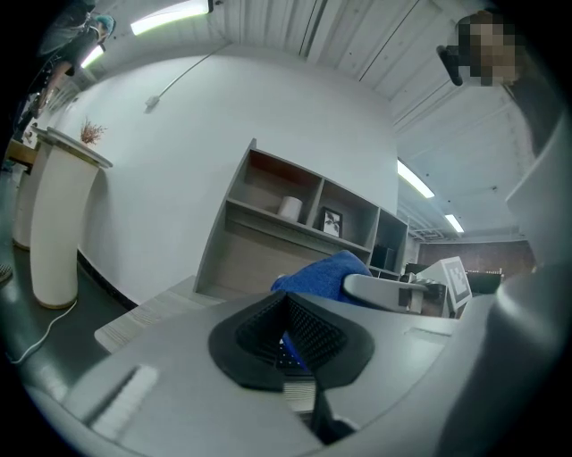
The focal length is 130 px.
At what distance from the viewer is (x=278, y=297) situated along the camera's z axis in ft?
0.319

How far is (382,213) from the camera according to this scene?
0.588 metres

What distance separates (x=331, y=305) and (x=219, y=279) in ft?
1.845

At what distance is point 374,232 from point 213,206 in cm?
74.9

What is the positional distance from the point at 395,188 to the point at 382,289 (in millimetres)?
1045

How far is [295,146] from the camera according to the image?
691 millimetres

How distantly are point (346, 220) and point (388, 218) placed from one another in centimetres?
23.2

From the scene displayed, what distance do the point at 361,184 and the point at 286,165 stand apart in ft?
1.713

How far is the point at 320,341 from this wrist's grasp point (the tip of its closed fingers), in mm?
50

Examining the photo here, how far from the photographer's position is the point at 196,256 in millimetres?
552

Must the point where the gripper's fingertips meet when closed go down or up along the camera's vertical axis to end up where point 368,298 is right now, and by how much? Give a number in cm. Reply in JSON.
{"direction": "down", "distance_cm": 2.3}

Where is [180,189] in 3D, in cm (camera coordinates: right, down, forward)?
(-52.8, -18.7, 56.7)

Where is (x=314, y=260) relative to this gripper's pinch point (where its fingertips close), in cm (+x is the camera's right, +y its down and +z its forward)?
(12.6, 10.5, 50.4)

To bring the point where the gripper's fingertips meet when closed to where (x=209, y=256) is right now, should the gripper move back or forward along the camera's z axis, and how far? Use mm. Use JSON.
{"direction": "forward", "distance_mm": 325}

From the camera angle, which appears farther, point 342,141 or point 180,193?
point 342,141

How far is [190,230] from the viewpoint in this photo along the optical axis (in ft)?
1.831

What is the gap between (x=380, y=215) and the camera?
0.614 m

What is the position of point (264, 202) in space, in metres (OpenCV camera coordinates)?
(-0.092, -0.109, 0.590)

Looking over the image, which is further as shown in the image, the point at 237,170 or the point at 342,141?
the point at 342,141

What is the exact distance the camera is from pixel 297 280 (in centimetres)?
13.9

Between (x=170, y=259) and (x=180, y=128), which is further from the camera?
(x=180, y=128)

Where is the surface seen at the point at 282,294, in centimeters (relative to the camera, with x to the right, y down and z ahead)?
(-0.2, 5.5, 10.3)

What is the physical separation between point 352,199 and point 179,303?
0.756 metres

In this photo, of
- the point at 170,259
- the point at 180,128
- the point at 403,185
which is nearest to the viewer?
the point at 170,259

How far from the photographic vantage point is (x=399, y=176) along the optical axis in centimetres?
212.6

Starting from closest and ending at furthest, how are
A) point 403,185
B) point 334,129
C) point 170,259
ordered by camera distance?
point 170,259
point 334,129
point 403,185

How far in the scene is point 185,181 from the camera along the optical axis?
0.574 m
